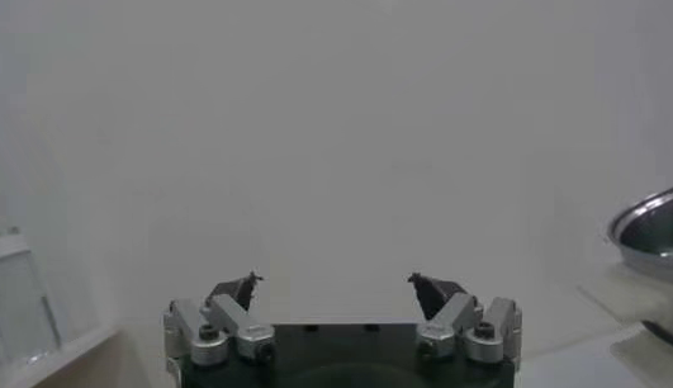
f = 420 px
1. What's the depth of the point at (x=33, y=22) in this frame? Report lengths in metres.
0.600
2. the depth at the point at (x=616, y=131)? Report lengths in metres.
0.622
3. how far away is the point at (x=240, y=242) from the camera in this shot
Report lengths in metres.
0.633
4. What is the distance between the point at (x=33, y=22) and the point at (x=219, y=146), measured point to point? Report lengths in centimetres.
34.4
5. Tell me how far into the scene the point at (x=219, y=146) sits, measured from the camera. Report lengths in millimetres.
619
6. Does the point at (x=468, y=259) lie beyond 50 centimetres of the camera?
Yes
